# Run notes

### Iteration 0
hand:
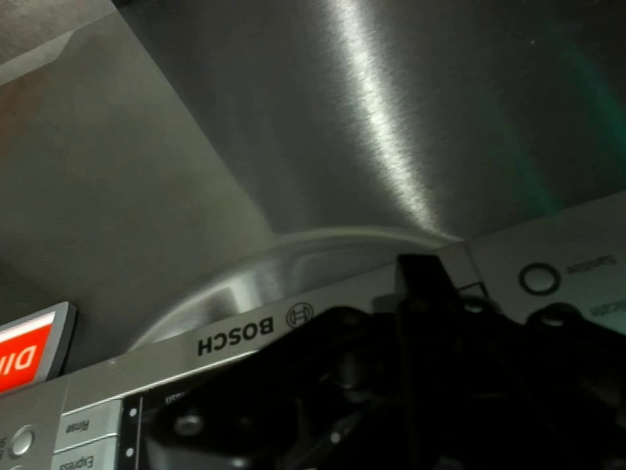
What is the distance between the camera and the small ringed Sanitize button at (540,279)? About 16.2 cm.
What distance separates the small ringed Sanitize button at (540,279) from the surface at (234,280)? About 14.2 cm.

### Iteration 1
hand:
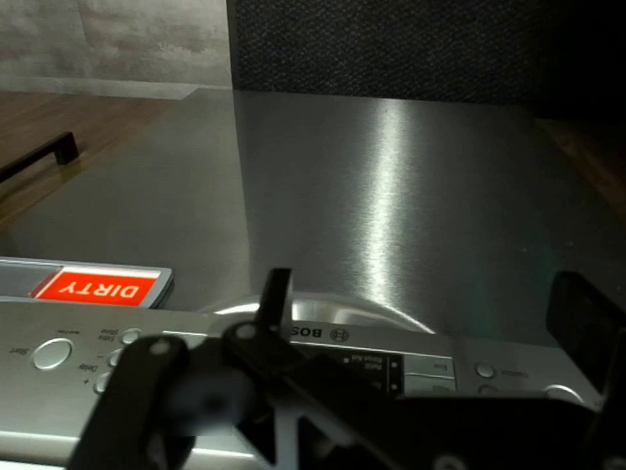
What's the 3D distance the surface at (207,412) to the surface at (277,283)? About 4.3 cm.
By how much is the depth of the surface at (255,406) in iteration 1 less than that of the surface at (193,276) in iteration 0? 13.8 cm.
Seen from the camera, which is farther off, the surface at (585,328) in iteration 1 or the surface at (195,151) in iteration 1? The surface at (195,151) in iteration 1.
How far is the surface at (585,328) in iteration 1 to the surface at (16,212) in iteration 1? About 54.4 cm.
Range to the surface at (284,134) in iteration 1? About 69.9 cm.
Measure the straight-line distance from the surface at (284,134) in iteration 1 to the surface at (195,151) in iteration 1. About 13.5 cm.
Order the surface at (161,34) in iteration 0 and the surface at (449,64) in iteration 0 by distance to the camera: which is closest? The surface at (449,64) in iteration 0.
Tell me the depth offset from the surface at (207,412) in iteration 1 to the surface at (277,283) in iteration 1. About 2.9 cm.
